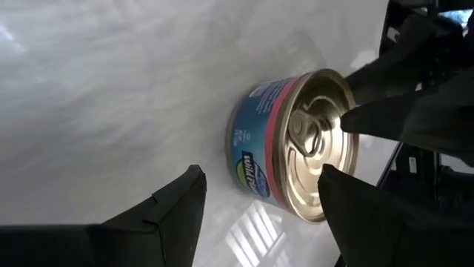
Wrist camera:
Suppose a robot drags the gold lid a little to the right. Relative to the image, is that toward the centre or away from the centre? Answer: away from the centre
To move the gold lid closer to the middle of the picture, which way would it have to go, right or left? Answer: left
